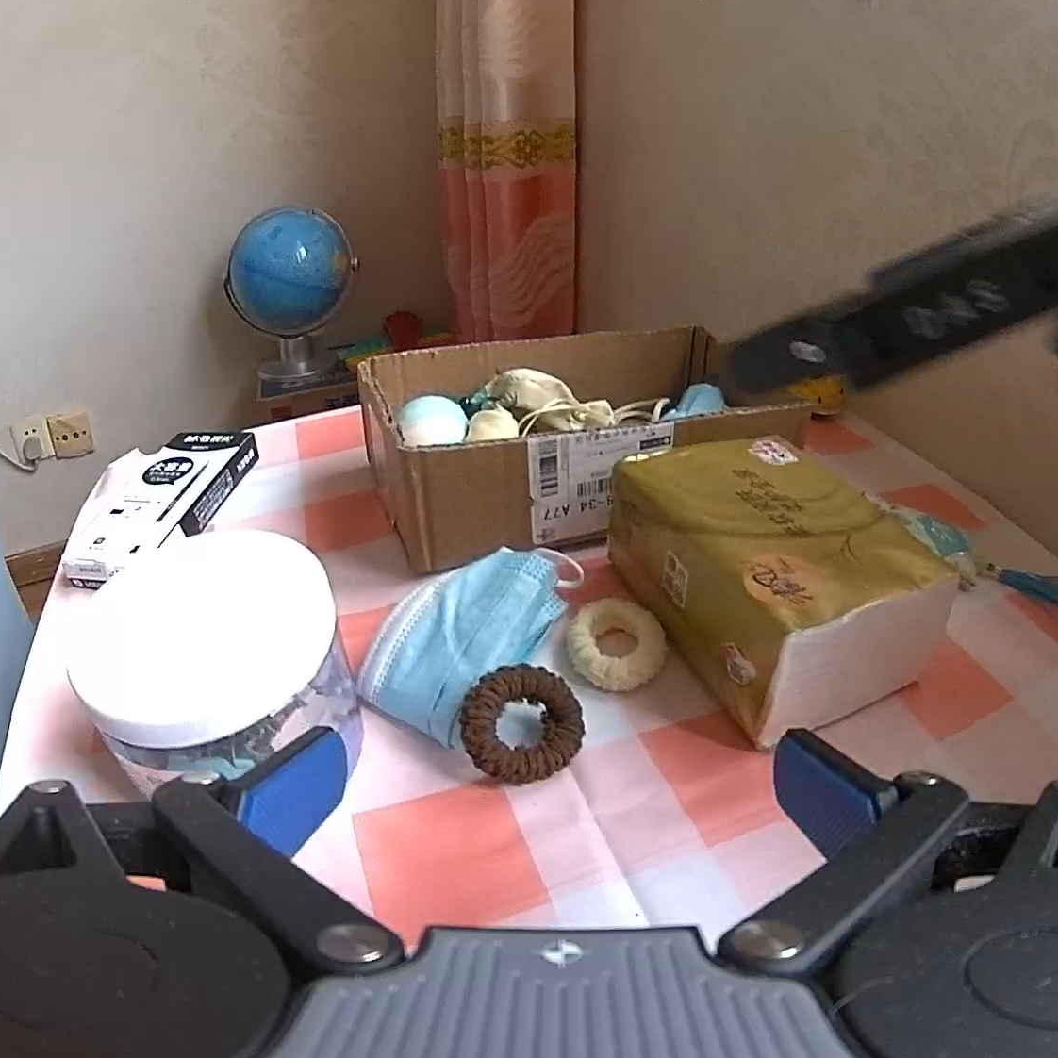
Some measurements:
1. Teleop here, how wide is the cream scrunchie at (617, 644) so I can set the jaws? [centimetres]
4.2 centimetres
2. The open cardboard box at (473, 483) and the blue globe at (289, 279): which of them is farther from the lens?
The blue globe
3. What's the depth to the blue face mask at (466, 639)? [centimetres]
26.2 centimetres
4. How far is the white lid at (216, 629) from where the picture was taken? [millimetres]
208 millimetres
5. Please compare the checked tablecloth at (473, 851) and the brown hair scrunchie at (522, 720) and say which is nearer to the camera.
The checked tablecloth
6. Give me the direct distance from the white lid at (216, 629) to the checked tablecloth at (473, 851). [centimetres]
11.2 centimetres
